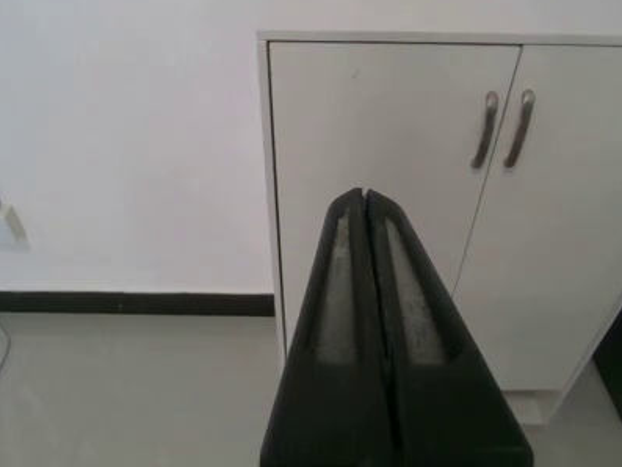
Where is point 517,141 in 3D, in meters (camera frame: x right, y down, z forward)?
(0.255, -0.113, 0.627)

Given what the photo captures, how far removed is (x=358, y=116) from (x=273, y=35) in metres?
0.137

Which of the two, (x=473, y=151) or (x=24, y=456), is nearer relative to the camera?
(x=473, y=151)

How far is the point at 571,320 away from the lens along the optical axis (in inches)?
34.41

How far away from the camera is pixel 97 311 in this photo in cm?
133.2

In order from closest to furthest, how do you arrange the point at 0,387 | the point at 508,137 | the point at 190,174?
the point at 508,137 < the point at 190,174 < the point at 0,387

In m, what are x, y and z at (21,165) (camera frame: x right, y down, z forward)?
(-0.588, -0.138, 1.048)

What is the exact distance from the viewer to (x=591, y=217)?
2.349 feet

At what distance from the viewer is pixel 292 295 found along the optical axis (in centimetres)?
81.8

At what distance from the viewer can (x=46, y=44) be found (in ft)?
2.892

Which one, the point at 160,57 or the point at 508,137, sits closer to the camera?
the point at 508,137

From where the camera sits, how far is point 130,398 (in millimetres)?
1183

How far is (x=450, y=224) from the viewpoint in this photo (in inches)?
28.72

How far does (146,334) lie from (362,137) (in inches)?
35.66

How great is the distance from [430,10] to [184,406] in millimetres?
971

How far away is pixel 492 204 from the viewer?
2.309ft

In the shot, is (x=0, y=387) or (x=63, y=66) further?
(x=0, y=387)

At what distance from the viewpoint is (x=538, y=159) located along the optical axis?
2.138 feet

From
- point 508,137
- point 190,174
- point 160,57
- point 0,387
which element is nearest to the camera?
point 508,137

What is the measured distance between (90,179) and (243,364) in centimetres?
54.7

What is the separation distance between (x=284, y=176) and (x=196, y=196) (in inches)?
18.77

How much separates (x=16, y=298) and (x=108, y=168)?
520 millimetres

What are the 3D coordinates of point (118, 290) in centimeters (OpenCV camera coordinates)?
(-48.4, 14.4, 129.9)
